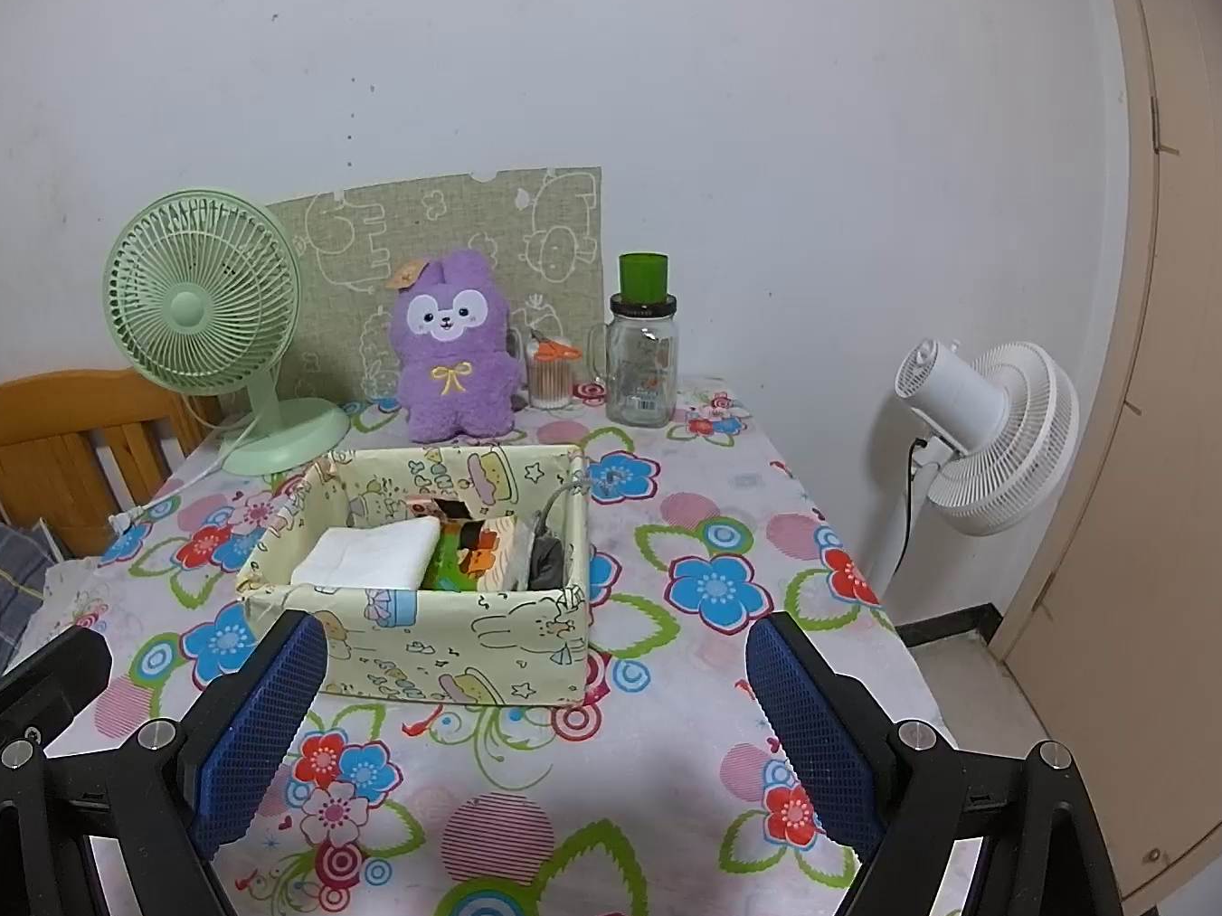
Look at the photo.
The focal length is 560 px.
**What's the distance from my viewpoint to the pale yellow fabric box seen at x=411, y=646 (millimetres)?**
280 millimetres.

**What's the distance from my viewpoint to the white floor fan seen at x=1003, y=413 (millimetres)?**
537 millimetres.

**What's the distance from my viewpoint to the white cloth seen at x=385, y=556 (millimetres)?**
314 millimetres.

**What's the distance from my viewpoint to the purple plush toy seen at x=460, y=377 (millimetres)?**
586 millimetres.

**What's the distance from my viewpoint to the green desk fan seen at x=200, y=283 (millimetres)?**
427 millimetres.

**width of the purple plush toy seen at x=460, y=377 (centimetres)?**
12.3 centimetres.

